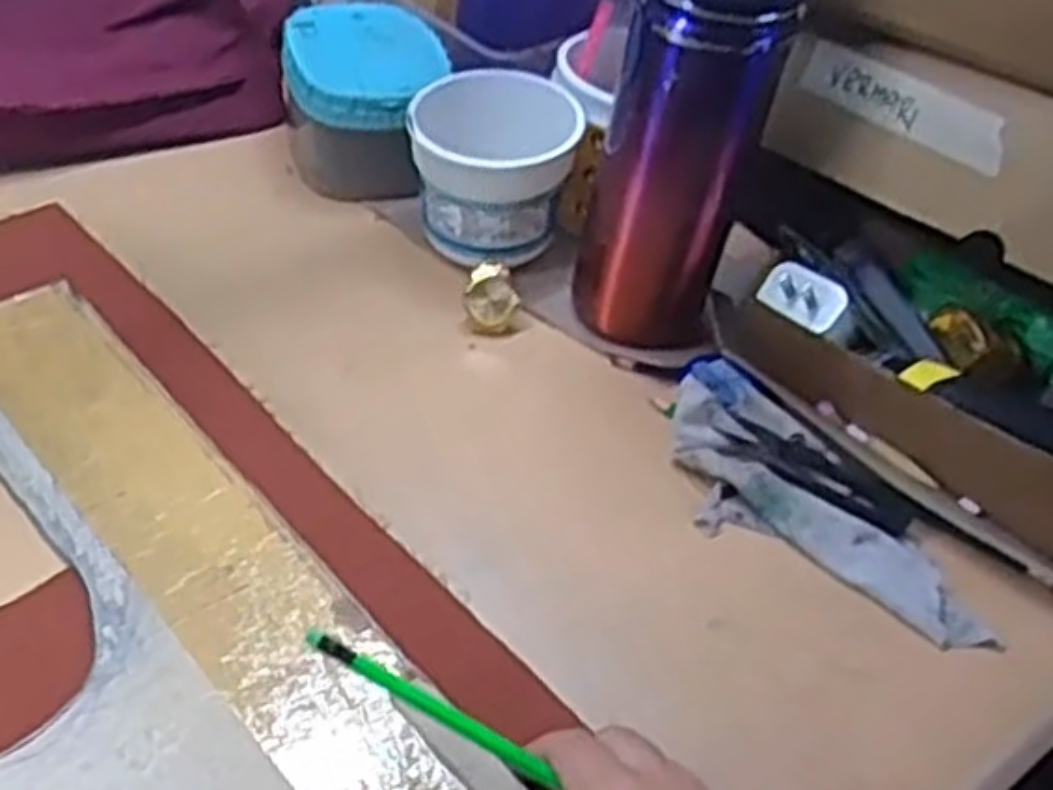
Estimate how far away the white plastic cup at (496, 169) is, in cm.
67.8
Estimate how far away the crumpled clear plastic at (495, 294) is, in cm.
65.3
